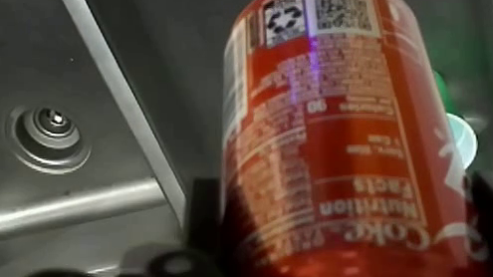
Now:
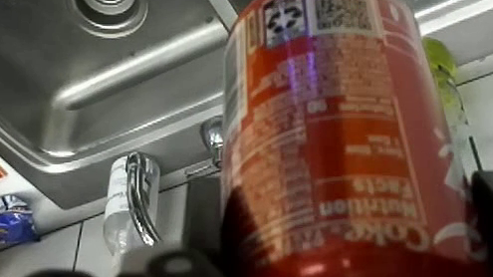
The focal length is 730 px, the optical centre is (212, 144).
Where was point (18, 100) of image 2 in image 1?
out of view
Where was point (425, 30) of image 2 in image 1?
hidden
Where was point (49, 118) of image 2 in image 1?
out of view
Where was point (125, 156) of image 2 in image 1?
out of view
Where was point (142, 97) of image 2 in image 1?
[68, 242]
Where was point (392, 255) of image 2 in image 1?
moved
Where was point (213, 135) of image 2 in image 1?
out of view
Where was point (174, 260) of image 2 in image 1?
on the gripper
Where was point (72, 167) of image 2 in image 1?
out of view
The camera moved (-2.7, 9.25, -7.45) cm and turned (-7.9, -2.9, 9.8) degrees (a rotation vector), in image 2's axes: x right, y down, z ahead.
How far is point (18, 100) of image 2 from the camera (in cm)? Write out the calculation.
Match in image 1: out of view, so can't triangulate
Estimated depth ≈ 108.8 cm
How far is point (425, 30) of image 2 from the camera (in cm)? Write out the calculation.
Match in image 1: hidden, so can't triangulate
Estimated depth ≈ 89.1 cm
